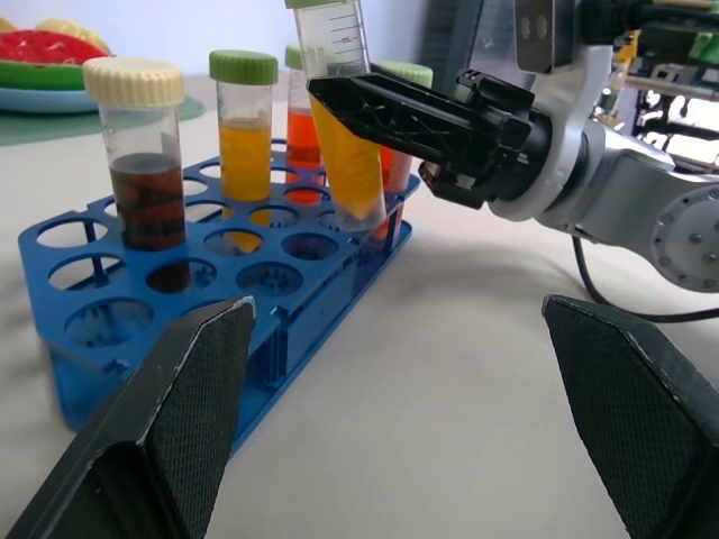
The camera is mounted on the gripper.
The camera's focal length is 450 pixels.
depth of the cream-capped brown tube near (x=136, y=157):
6.8 inches
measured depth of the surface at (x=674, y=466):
2.4 inches
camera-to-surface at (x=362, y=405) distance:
7.6 inches
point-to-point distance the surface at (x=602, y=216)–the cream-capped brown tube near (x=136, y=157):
8.7 inches
